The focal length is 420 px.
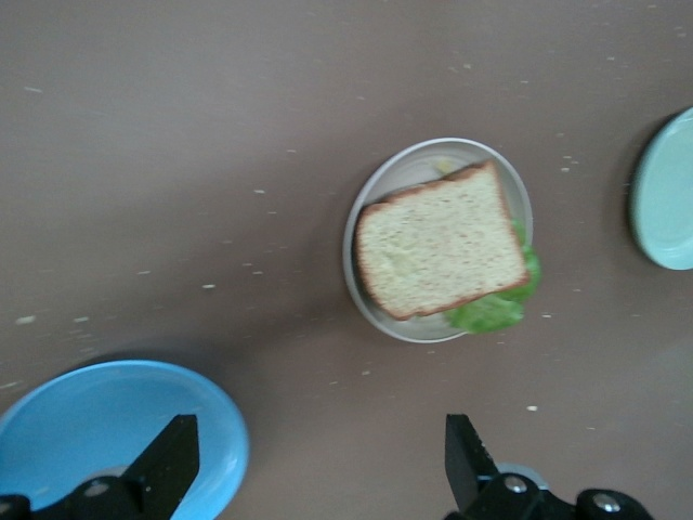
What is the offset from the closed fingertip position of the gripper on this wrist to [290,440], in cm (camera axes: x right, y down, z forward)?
(-5.1, 11.8, 26.5)

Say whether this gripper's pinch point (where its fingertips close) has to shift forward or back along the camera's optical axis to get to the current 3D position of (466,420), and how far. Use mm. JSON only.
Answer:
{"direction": "back", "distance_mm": 26}

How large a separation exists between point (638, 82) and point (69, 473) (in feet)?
2.230

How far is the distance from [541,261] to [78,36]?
1.553 feet

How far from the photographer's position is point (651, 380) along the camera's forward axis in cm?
59.3

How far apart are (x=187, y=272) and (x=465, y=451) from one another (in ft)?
0.960

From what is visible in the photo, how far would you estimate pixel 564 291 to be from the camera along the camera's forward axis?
496 millimetres

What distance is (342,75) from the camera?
13.95 inches

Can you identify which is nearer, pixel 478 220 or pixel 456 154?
pixel 478 220

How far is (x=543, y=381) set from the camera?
20.59 inches

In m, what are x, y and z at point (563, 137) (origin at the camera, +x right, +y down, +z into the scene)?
(0.225, -0.135, 0.440)

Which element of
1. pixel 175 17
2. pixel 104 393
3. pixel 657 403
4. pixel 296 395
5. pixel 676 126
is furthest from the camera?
pixel 657 403

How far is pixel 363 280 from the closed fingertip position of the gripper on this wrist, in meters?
0.236

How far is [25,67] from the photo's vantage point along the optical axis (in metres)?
0.287

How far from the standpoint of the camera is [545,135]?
433 millimetres

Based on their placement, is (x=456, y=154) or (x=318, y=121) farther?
(x=456, y=154)

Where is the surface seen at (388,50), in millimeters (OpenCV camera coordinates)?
(33, -185, 361)

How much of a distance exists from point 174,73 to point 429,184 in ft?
0.729

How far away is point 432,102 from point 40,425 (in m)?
0.432

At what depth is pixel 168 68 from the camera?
0.313 meters

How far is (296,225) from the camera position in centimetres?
37.5

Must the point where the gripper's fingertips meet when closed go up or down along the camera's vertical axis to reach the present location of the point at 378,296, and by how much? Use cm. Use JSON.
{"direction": "up", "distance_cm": 3.5}

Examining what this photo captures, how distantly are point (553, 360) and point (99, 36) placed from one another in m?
0.562

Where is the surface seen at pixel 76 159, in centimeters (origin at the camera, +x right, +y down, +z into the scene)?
(-20.3, -7.8, 30.9)

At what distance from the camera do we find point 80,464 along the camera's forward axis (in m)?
0.361

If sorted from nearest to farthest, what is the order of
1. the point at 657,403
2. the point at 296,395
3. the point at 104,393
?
the point at 104,393
the point at 296,395
the point at 657,403

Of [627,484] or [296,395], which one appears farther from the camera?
[627,484]
